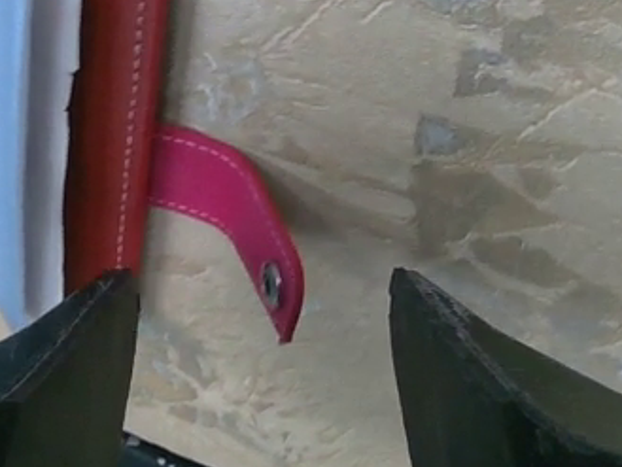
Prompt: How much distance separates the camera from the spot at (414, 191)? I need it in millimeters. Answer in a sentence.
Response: The spot at (414, 191) has a depth from the camera of 154mm.

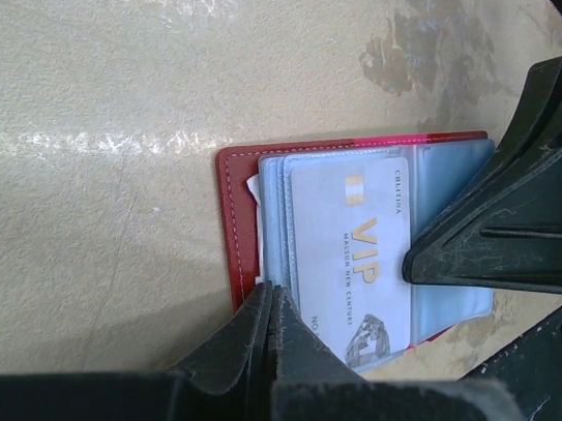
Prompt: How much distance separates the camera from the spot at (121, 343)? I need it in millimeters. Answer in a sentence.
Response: The spot at (121, 343) has a depth from the camera of 123mm.

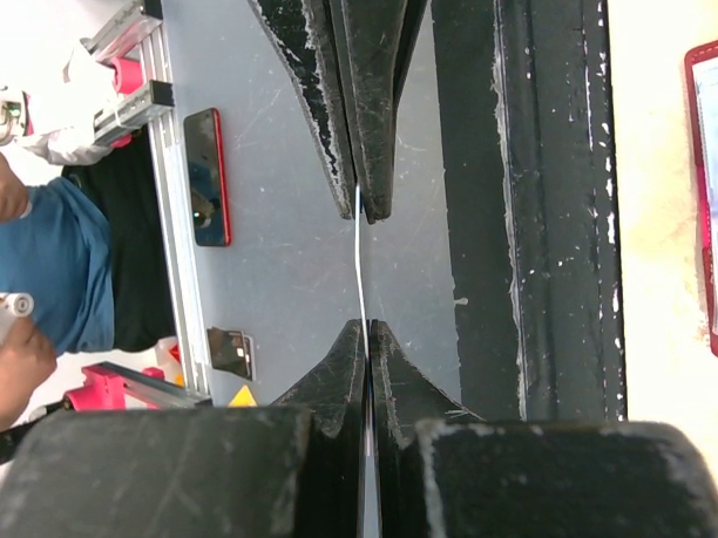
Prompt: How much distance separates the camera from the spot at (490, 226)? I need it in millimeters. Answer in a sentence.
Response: The spot at (490, 226) has a depth from the camera of 310mm.

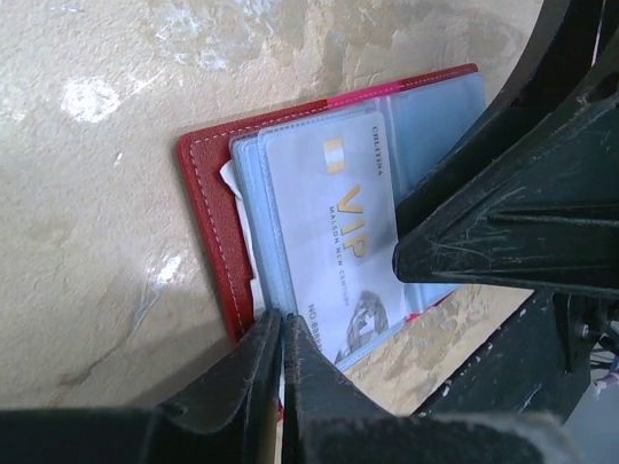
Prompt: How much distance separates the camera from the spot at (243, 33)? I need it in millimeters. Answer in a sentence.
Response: The spot at (243, 33) has a depth from the camera of 139mm.

